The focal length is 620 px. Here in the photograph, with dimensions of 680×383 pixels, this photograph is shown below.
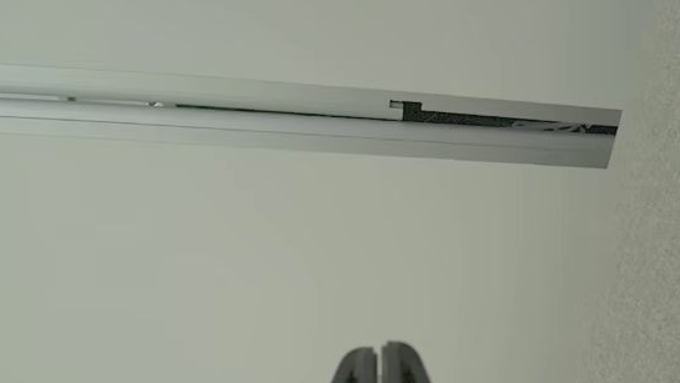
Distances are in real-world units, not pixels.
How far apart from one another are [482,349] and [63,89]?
0.575m

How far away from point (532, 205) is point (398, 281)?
0.182m

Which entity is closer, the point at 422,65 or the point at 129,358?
the point at 422,65

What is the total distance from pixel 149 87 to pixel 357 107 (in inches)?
8.80

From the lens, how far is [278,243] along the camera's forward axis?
29.27 inches

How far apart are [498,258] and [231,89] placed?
14.16 inches

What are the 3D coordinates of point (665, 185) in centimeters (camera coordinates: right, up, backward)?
(15.5, 0.4, -29.0)

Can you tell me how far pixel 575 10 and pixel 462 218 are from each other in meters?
0.243

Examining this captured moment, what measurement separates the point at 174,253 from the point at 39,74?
23.6 cm

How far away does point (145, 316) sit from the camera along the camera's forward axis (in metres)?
0.783

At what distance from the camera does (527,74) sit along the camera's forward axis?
67.4 centimetres

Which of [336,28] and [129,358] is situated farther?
[129,358]

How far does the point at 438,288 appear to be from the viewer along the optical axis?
0.748 meters

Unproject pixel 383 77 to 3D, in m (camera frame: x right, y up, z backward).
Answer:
(0.047, 0.118, -0.687)

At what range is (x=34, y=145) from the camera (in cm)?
72.6

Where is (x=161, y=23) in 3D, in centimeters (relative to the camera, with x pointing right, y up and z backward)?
(-18.3, 16.9, -68.3)

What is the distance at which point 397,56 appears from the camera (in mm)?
679

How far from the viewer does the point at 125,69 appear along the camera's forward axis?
697 mm

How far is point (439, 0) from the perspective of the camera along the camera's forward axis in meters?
0.658

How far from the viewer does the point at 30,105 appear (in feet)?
2.331
